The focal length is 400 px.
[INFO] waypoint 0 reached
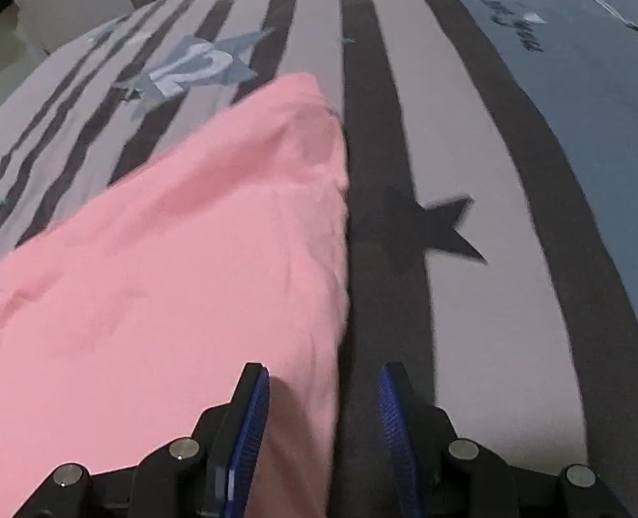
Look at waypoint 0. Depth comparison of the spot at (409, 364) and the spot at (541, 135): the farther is the spot at (541, 135).
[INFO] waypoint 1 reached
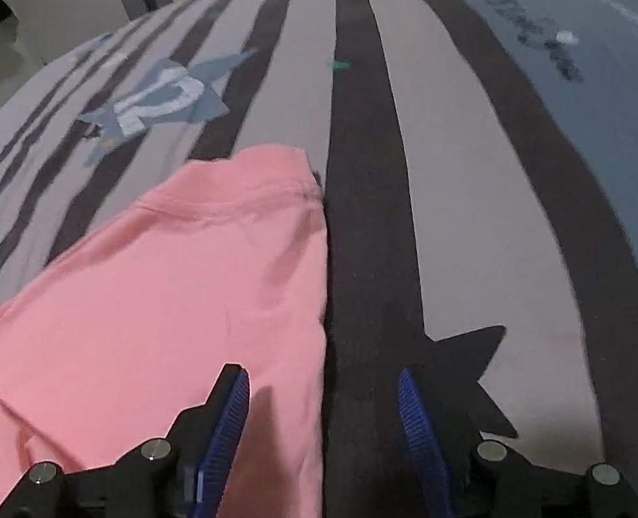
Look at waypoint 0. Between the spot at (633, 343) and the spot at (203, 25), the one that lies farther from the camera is the spot at (203, 25).
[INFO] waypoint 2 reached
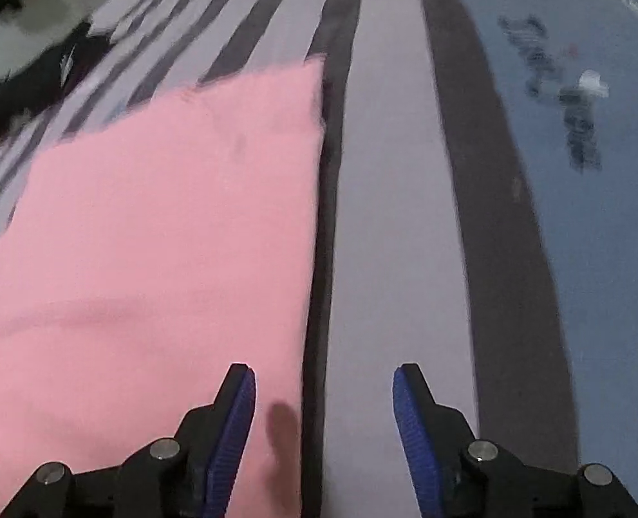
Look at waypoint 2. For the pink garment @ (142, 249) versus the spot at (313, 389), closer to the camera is the spot at (313, 389).
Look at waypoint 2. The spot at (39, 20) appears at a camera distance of 167.5 centimetres.
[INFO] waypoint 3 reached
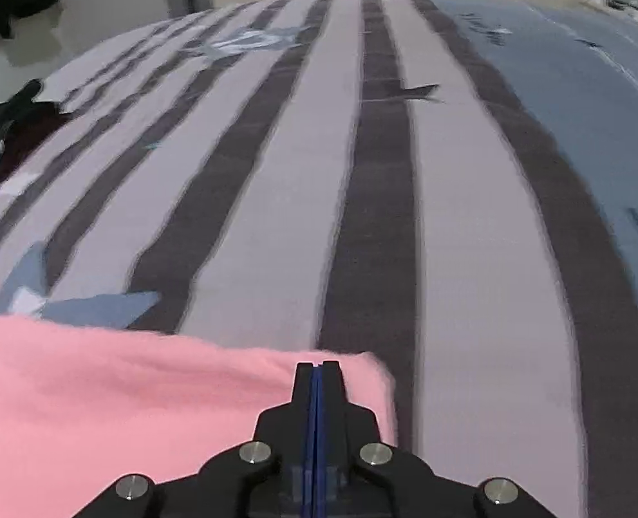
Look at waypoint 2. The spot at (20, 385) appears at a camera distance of 16.7 centimetres.
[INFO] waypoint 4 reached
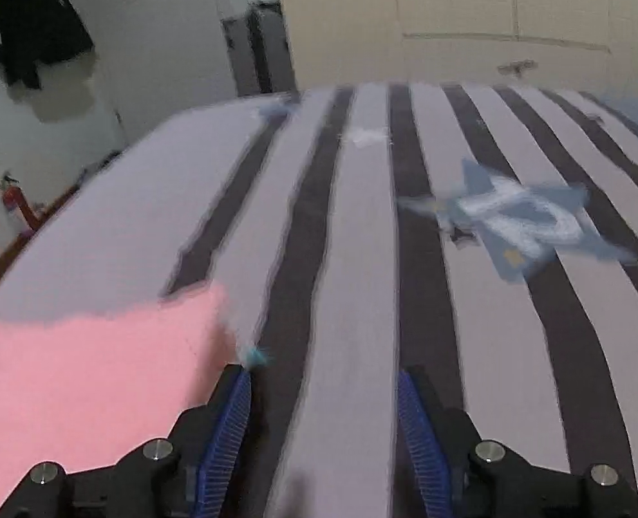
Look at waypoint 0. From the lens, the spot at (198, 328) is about 18.0 centimetres away.
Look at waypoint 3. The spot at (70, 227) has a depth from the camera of 23.6 centimetres.
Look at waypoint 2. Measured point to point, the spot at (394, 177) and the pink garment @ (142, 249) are 14.3 centimetres apart.
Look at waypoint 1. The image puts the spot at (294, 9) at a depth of 41.6 centimetres.
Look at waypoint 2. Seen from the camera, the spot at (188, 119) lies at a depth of 25.8 centimetres.
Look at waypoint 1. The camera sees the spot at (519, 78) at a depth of 23.3 centimetres.
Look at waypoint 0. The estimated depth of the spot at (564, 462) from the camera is 11.7 centimetres.
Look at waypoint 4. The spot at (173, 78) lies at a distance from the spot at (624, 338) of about 215.3 centimetres.
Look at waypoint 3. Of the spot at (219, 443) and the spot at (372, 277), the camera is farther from the spot at (372, 277).
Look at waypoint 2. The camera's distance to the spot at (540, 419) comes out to 12.6 centimetres.
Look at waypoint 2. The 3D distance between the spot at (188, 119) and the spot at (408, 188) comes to 16.2 centimetres.
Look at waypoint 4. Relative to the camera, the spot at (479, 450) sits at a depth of 7.1 centimetres.
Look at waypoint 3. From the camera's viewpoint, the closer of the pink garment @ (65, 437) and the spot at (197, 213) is the pink garment @ (65, 437).
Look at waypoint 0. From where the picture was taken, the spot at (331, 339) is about 16.4 centimetres away.
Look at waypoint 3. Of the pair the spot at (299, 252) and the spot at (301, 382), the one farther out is the spot at (299, 252).
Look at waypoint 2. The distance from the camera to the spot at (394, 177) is 20.7 centimetres.
